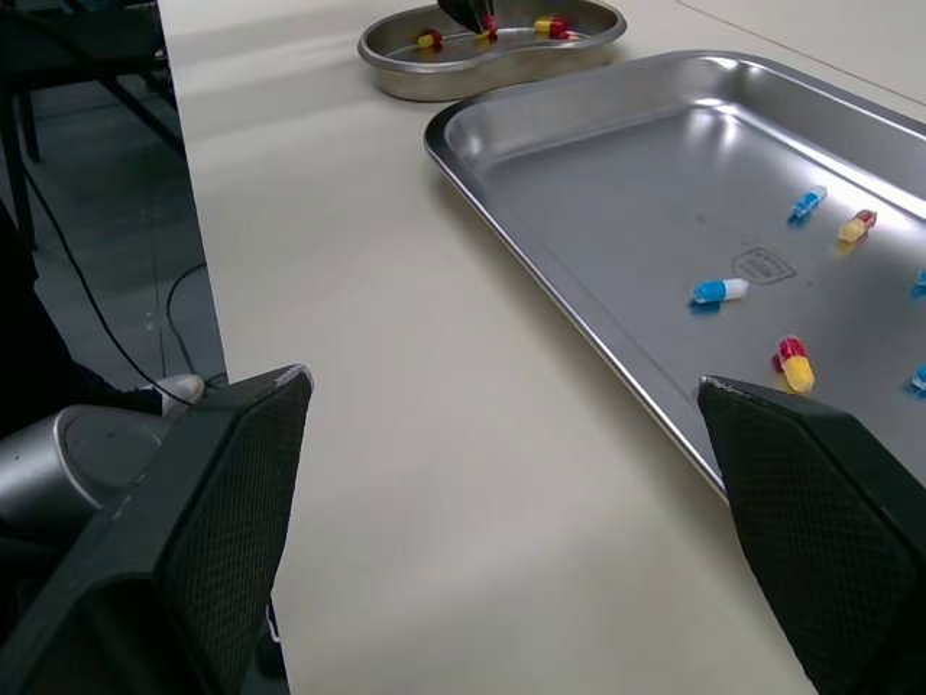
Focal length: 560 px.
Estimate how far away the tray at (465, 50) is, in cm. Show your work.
Actual size ~ 15.6 cm
Opposite edges: (364, 57), (612, 41)
Apparent size = sqrt((612 - 364)**2 + (57 - 41)**2) = 249 px
Depth = focal length * actual size / apparent size = 560 * 15.6 / 249 = 35.1 cm
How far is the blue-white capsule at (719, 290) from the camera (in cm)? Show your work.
Actual size ~ 2.2 cm
Opposite edges: (691, 294), (747, 287)
Apparent size = sqrt((747 - 691)**2 + (294 - 287)**2) = 56 px
Depth = focal length * actual size / apparent size = 560 * 2.2 / 56 = 22.0 cm
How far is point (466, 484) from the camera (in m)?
0.166
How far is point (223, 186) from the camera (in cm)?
29.5
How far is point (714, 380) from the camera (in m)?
0.098
